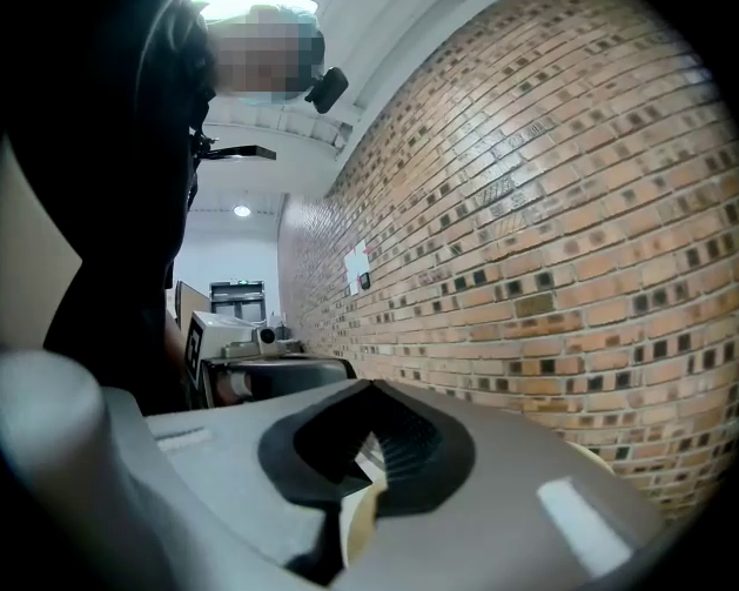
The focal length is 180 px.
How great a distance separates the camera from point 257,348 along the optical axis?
172mm

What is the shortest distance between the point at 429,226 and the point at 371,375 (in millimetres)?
956

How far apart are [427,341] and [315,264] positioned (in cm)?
161.1

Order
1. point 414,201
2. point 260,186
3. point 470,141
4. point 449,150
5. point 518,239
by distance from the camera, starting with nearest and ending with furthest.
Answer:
point 518,239 < point 470,141 < point 449,150 < point 414,201 < point 260,186

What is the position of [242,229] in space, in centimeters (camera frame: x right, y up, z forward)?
(-425.9, 219.3, 502.0)

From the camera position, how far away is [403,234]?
81.5cm

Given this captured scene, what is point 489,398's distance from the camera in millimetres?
500

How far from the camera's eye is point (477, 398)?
0.54 m

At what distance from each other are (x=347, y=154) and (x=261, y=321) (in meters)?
5.13

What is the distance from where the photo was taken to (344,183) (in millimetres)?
1300

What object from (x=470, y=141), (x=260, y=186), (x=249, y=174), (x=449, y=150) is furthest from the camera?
(x=260, y=186)

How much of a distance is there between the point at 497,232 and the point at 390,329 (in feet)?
2.20

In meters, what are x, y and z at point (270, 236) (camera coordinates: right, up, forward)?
(-3.359, 1.990, 5.429)

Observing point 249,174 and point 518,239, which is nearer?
point 518,239

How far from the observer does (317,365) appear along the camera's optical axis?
0.12 meters

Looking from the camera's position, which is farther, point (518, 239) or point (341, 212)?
point (341, 212)

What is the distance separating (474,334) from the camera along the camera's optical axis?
1.832 feet

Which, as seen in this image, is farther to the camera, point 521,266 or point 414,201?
point 414,201

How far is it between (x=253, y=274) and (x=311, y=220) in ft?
13.85

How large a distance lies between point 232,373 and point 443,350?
69.9 cm

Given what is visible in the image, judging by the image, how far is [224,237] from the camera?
4.75 meters

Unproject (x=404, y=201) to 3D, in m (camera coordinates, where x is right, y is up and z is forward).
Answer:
(0.170, 0.456, 0.791)

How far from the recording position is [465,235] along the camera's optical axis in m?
0.56
